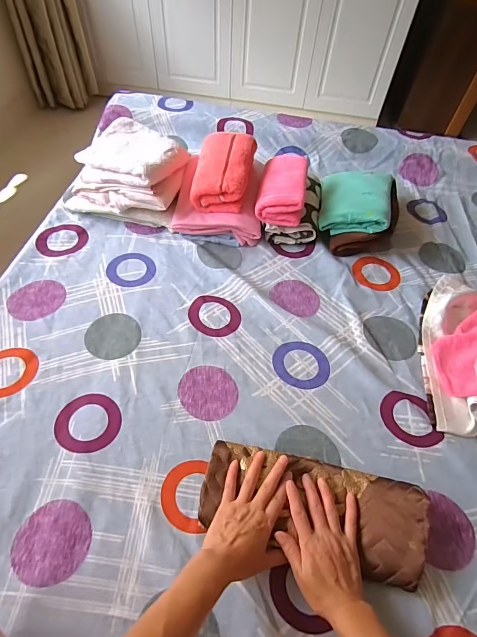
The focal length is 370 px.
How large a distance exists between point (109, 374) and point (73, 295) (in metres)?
0.19

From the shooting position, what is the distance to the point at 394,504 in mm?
484

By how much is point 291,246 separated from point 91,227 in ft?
1.39

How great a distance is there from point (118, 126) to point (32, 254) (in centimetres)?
32.2

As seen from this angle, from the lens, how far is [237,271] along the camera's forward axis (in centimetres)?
74.2

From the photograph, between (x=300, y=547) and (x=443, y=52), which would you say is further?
(x=443, y=52)

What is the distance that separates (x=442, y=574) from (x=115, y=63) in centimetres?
205.1

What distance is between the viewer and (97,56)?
64.58 inches

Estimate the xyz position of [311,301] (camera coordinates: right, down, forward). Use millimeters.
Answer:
(138, -32, 709)

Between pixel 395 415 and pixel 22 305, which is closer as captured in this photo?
pixel 395 415

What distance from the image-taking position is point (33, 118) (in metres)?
1.69

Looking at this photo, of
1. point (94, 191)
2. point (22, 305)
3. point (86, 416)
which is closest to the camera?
point (86, 416)

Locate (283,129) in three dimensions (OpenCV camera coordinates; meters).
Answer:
(0.116, -0.481, 0.952)

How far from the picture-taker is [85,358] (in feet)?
2.03

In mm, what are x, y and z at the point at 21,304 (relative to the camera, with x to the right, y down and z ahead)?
(-388, -25, 667)

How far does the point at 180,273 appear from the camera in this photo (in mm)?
732

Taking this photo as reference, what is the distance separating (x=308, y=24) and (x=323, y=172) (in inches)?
36.12

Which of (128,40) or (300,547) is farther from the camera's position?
(128,40)

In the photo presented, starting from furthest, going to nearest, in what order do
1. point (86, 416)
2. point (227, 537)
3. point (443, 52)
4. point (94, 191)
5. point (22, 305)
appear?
point (443, 52) > point (94, 191) > point (22, 305) > point (86, 416) > point (227, 537)

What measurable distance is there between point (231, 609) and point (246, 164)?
0.71 m

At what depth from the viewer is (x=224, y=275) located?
28.59 inches

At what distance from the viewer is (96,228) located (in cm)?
79.1

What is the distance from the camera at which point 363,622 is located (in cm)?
38.7
